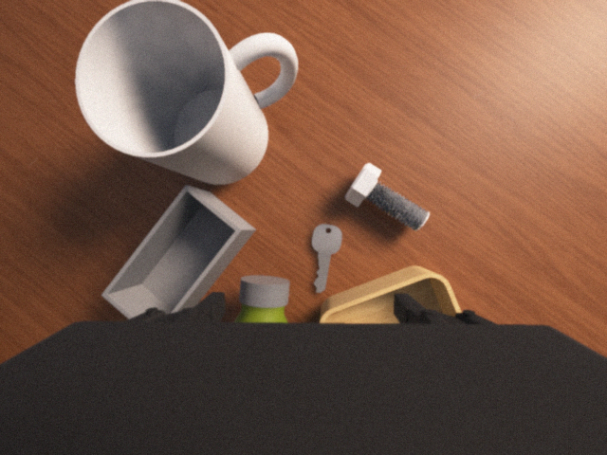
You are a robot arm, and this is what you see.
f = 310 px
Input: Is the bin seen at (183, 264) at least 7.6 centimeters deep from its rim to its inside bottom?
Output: No
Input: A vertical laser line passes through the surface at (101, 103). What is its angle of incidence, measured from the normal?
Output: Approx. 90 deg
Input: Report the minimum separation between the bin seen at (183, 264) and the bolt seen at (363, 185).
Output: Approx. 6.7 centimeters
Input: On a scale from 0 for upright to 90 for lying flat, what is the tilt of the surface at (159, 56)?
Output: Approx. 0 deg
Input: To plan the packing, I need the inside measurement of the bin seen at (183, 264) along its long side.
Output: Approx. 8.2 centimeters
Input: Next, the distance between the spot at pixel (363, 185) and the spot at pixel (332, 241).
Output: Approx. 4.6 centimeters
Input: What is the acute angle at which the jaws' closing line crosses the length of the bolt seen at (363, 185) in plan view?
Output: Approx. 33 deg
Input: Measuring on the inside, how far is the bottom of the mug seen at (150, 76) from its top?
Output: Approx. 8.6 centimeters
